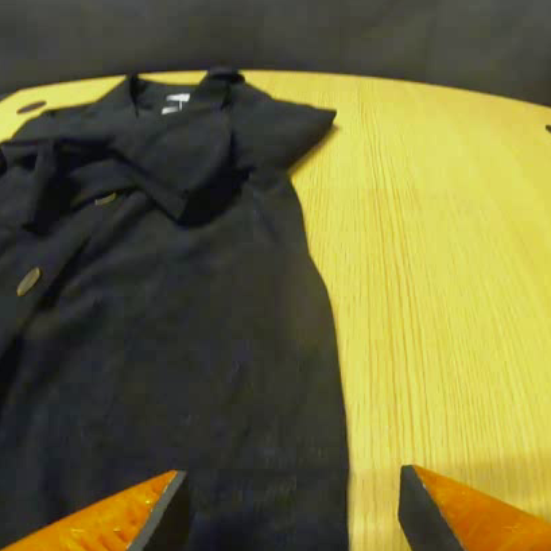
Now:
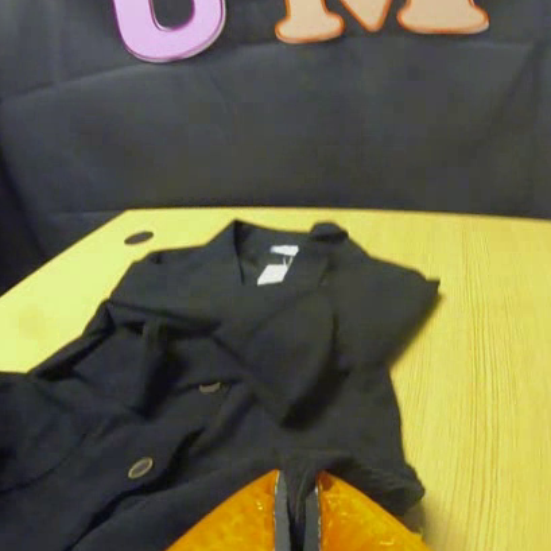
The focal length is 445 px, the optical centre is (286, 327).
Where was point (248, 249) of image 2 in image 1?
[144, 99]
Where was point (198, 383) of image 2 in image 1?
[92, 197]
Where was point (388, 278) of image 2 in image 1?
[284, 107]
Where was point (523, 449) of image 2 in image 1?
[431, 240]
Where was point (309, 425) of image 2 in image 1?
[208, 222]
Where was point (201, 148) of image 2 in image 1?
[96, 27]
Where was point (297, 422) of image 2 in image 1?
[195, 221]
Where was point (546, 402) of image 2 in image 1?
[448, 207]
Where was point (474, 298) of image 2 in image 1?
[369, 132]
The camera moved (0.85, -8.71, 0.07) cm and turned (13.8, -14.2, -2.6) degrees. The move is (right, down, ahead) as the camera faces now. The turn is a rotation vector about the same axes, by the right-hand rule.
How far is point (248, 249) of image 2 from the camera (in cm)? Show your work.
Match in image 1: (144, 99)
Lens distortion: too large to triangulate
Estimated depth ≈ 56.8 cm
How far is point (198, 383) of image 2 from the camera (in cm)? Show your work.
Match in image 1: (92, 197)
Lens distortion: too large to triangulate
Estimated depth ≈ 33.2 cm
